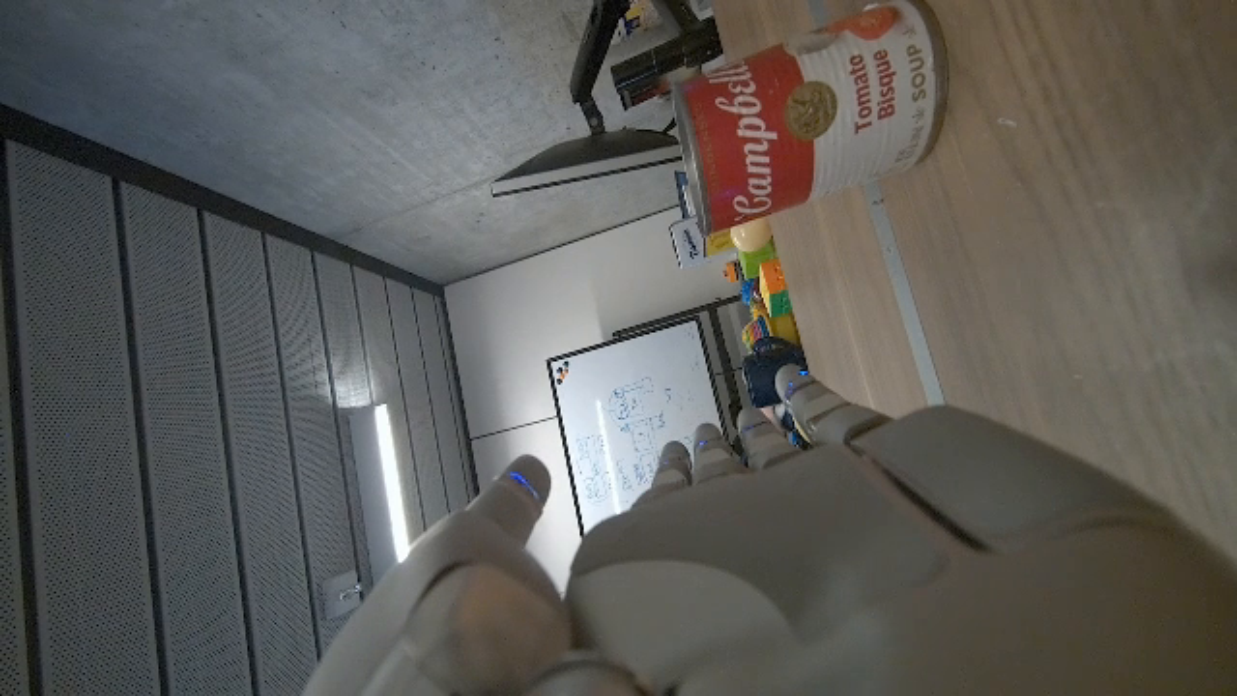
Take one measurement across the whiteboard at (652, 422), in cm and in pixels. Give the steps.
True size ~ 74.2 cm
Edge pixels: (566, 444), (718, 406)
Size in pixels = sqrt((718 - 566)**2 + (444 - 406)**2) = 157 px
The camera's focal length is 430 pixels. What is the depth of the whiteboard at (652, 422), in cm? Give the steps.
Depth = focal length * true size / size in pixels = 430 * 74.2 / 157 = 203.2 cm
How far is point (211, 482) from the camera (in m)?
1.25
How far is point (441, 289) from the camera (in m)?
2.52
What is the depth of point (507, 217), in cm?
199.8
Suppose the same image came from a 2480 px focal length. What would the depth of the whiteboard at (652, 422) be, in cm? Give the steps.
Depth = focal length * true size / size in pixels = 2480 * 74.2 / 157 = 1172.1 cm
